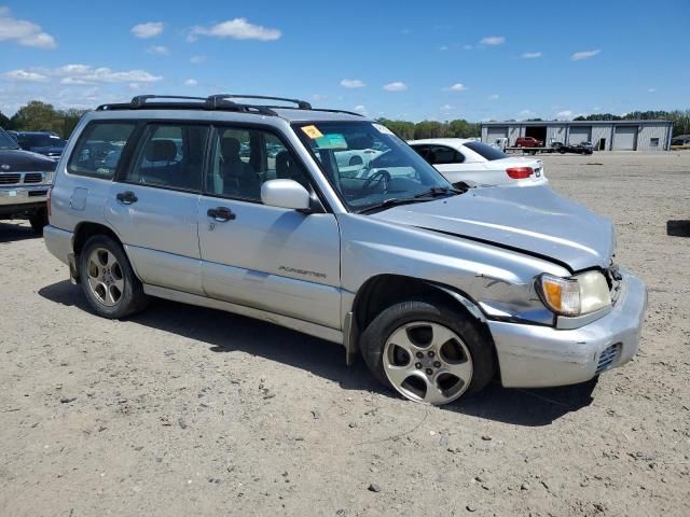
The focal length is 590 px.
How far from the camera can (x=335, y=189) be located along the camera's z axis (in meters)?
3.93

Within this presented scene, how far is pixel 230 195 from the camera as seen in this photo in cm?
437

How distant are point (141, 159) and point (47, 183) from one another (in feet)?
19.3

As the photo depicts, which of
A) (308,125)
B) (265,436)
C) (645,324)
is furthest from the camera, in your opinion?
(645,324)

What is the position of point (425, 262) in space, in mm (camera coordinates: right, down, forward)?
(474, 22, 3463)

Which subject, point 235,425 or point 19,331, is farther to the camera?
point 19,331

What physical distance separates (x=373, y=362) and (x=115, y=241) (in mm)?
2714

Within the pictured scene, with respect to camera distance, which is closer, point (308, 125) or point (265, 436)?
point (265, 436)

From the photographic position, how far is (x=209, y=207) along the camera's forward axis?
14.4ft

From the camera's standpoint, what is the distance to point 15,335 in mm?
5047

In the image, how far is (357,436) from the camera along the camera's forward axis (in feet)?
11.0

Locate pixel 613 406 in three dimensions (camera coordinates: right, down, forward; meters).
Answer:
(1.68, 0.93, 3.66)

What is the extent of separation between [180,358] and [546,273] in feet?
9.13

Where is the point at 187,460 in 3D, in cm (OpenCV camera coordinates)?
(-84, 108, 313)

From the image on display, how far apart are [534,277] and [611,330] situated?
1.90ft

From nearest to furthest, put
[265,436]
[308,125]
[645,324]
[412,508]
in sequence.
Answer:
[412,508] → [265,436] → [308,125] → [645,324]

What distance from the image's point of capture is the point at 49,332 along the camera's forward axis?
5.11m

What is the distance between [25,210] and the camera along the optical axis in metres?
9.52

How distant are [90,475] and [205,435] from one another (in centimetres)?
63

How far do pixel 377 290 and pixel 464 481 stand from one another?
52.8 inches

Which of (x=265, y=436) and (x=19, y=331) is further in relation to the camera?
(x=19, y=331)

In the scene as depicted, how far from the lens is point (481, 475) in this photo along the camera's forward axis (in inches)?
118

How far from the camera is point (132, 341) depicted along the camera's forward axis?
15.9ft
